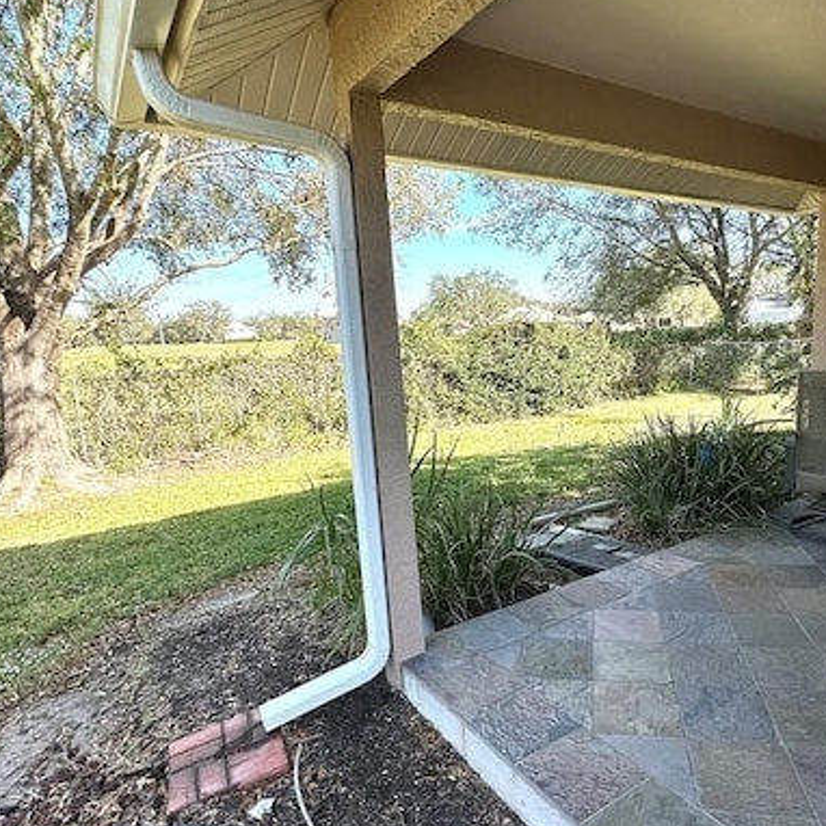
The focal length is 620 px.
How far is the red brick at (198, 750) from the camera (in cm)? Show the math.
Opposite edges: (167, 760), (222, 734)
Physical size: about 21.6 cm
Size in pixels = sqrt((222 - 167)^2 + (760 - 734)^2) = 61 px
Distance = focal length * physical size / size in pixels = 620 * 21.6 / 61 = 219.5 cm
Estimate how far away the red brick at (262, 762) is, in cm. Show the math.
Opposite edges: (225, 774), (289, 755)
Physical size: about 22.6 cm
Size in pixels = sqrt((289 - 225)^2 + (774 - 755)^2) = 67 px
Distance = focal length * physical size / size in pixels = 620 * 22.6 / 67 = 209.1 cm
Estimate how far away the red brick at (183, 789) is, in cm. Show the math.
Opposite edges: (182, 770), (182, 811)
Physical size: about 13.4 cm
Size in pixels = 811 - 770 = 41 px
Distance = focal length * physical size / size in pixels = 620 * 13.4 / 41 = 202.6 cm
